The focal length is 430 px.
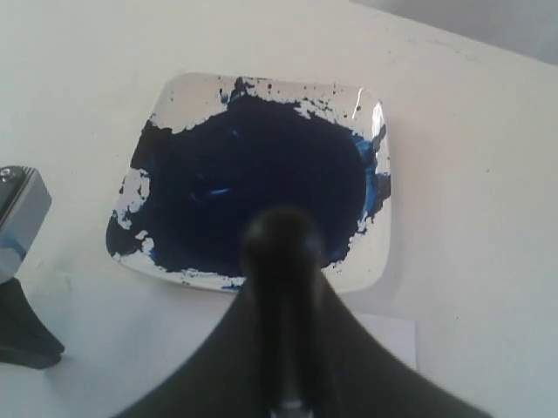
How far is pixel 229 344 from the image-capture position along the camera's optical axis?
8.2 cm

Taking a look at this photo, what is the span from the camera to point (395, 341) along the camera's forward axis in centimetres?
33.1

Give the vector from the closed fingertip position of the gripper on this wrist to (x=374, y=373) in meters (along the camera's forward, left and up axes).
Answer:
(-0.049, -0.014, 0.004)

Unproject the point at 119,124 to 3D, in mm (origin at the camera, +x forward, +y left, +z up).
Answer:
(459, 168, 70)

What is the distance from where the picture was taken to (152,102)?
0.476 m

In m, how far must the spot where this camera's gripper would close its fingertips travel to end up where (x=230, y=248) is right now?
0.251

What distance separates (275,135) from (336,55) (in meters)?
0.150

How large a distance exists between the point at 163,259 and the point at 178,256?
0.012m

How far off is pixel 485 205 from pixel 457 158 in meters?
0.056

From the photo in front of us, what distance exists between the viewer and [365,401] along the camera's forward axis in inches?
2.43

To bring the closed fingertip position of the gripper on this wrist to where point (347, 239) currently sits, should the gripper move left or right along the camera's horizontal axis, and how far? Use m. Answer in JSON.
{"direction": "right", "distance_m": 0.059}

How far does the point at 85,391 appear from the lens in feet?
1.029

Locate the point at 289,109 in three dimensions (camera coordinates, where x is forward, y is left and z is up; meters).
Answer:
(0.457, -0.012, 0.086)

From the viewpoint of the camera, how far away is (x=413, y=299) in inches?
13.74

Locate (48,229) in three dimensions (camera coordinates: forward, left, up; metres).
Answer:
(0.388, 0.206, -0.035)

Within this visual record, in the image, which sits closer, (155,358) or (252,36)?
(155,358)

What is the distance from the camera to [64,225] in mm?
390

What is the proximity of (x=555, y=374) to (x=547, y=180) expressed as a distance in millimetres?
180

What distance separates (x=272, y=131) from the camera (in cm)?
44.2

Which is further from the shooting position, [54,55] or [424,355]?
[54,55]

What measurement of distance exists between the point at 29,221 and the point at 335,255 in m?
0.225

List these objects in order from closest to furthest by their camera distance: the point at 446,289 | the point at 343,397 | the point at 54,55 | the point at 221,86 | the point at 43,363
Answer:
1. the point at 343,397
2. the point at 43,363
3. the point at 446,289
4. the point at 221,86
5. the point at 54,55

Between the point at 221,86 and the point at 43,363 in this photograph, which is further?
the point at 221,86

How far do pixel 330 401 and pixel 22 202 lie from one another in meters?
0.230

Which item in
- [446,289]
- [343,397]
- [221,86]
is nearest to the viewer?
[343,397]

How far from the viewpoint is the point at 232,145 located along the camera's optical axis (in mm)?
433

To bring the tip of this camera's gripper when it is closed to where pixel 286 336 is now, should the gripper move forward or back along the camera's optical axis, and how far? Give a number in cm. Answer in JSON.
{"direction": "back", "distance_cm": 2.0}
